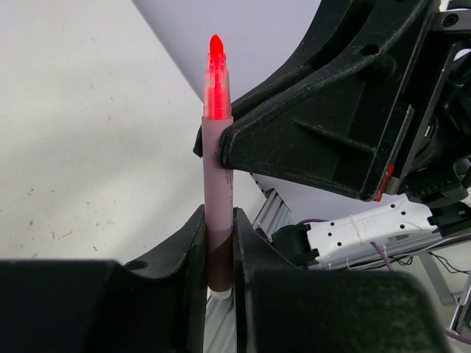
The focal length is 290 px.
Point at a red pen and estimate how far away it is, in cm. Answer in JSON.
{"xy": [216, 119], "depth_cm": 9.7}
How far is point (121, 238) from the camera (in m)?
0.404
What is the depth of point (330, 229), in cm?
49.9
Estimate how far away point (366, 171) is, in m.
0.134
